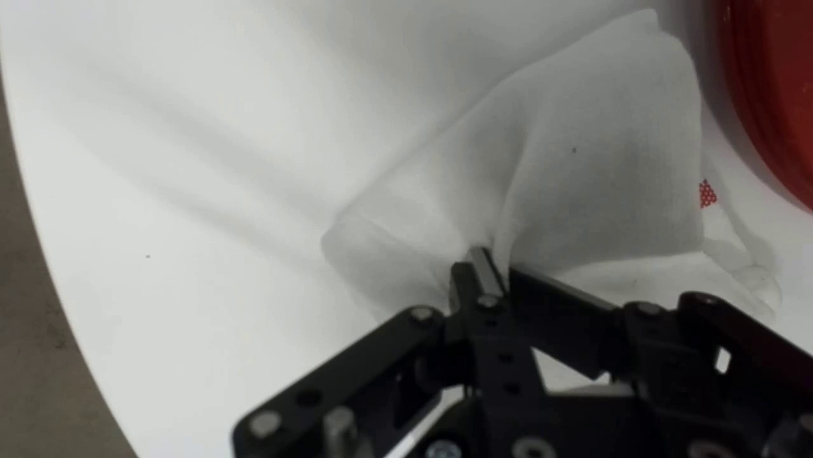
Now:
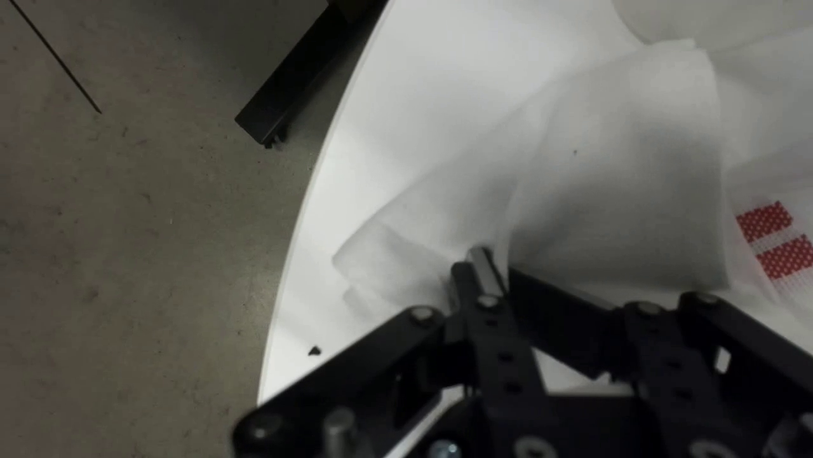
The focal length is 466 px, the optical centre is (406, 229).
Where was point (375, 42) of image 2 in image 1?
out of view
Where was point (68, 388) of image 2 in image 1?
out of view
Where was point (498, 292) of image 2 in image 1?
on the gripper
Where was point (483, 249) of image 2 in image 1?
moved
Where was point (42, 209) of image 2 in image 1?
out of view
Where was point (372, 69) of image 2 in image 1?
out of view
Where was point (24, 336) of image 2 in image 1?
out of view
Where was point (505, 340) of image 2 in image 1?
on the gripper
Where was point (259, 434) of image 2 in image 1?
on the gripper
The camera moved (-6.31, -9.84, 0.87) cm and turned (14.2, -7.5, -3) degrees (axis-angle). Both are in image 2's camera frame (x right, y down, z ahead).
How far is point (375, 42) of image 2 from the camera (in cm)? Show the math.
Match in image 1: out of view, so can't triangulate
Depth by eye ~ 17.4 cm
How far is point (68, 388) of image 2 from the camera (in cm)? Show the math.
Match in image 1: out of view, so can't triangulate
Depth by eye ~ 103.5 cm
